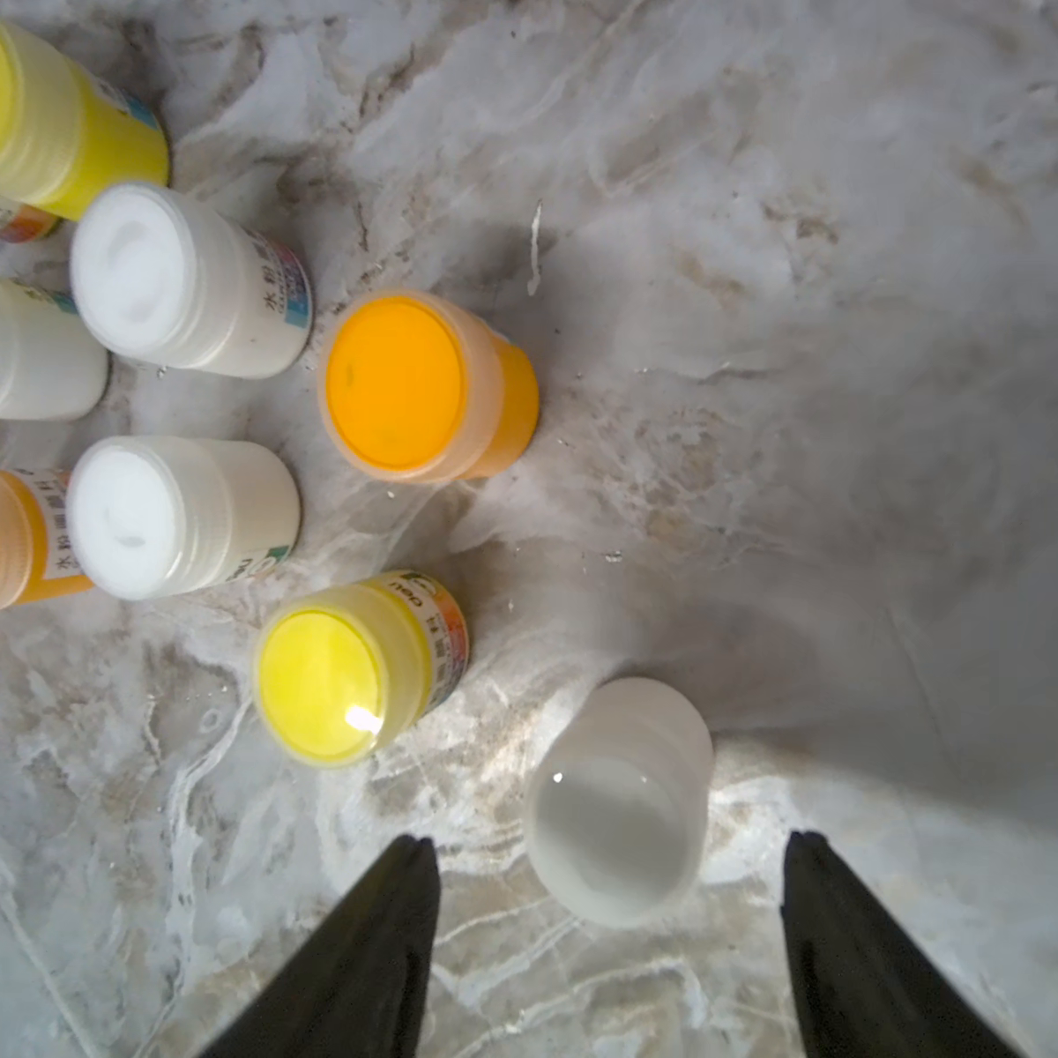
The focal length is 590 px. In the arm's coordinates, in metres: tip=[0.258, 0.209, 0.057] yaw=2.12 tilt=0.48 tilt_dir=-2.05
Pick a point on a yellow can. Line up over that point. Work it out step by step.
Yellow can: at (32, 126)
Spot straight below the gripper: (627, 830)
Gap right in the image ≈ -0.133 m
Gap up in the image ≈ 0.128 m
Image right, in the arm's axes = (cos(yaw), sin(yaw)) = (cos(2.12), sin(2.12)) = (-0.522, 0.853)
Image up, in the arm's axes = (-sin(yaw), cos(yaw)) = (-0.853, -0.522)
Move = gap right × image right + gap up × image up = -0.133 × (-0.522, 0.853) + 0.128 × (-0.853, -0.522) = (-0.040, -0.180) m
New position = tip + move = (0.258, 0.209) + (-0.040, -0.180) = (0.218, 0.029) m
Distance to move = √((-0.040)² + (-0.180)²) = 0.184 m
Lined up before the move (within 0.02 m)? 0.184 ≥ 0.02, so no
